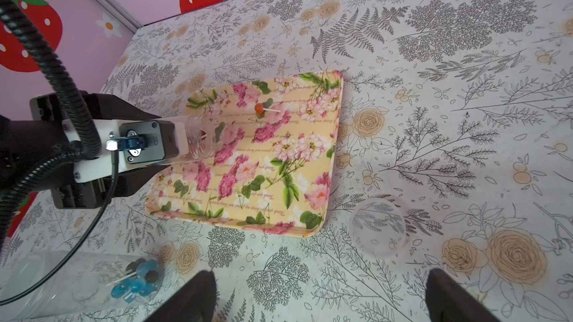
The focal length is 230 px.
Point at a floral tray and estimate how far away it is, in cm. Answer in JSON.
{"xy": [260, 187], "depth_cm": 30.0}
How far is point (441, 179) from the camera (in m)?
0.232
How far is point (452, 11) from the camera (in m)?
0.311
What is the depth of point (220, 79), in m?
0.439
